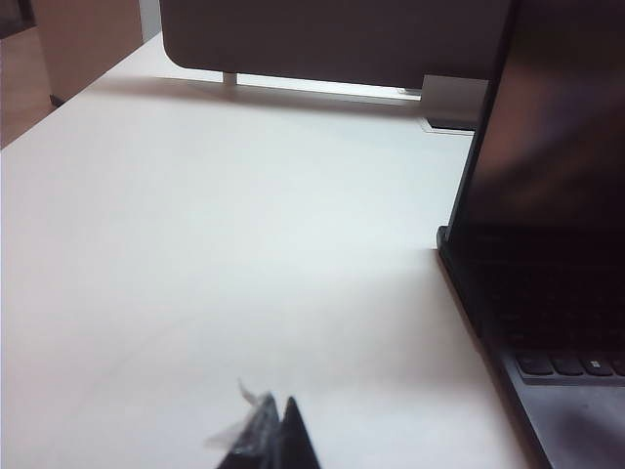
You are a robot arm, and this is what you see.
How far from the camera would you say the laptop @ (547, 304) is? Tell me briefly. Somewhere near 315mm.
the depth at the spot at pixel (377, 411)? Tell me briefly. It's about 251mm away.
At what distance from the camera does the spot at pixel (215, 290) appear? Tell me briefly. The camera is 322mm from the spot at pixel (215, 290).
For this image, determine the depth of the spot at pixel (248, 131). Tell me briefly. The camera is 588mm from the spot at pixel (248, 131).
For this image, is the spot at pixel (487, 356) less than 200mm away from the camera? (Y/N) N
